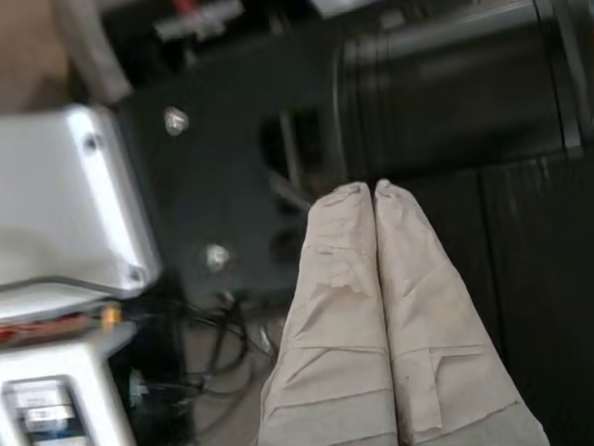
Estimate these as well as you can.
Measure how far the spot at 17,153 and the spot at 306,112 are from each other. Measure in cm. -> About 18.0 cm.
The spot at 142,197: more than 20 cm from the lens or not? Yes or no? -> Yes.
distance camera the spot at 19,97
Measure in cm. -> About 122.3 cm.
Out of the spot at 265,11 and the spot at 290,247, which one is the farther away? -> The spot at 265,11.
How far does the camera sit from the spot at 17,153 in cm? -> About 33.7 cm.
